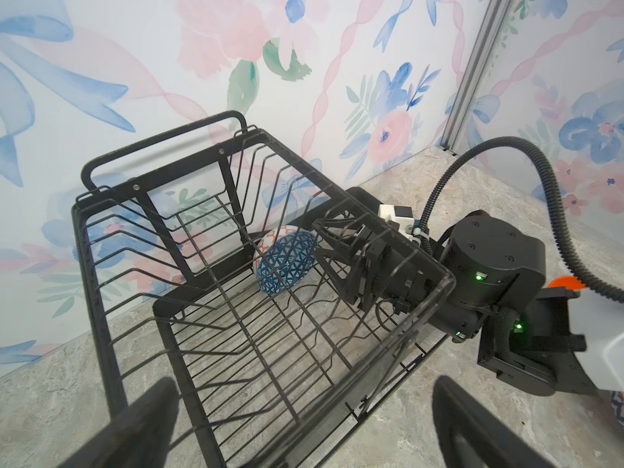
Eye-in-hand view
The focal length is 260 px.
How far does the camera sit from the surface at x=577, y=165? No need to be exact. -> Roughly 0.58 m
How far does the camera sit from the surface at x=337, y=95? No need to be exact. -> Roughly 0.48 m
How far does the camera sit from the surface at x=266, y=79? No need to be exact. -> Roughly 0.39 m
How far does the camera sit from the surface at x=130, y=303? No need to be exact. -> Roughly 0.44 m
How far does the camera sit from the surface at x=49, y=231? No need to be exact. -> Roughly 0.32 m
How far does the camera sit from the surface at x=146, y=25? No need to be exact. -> Roughly 0.28 m
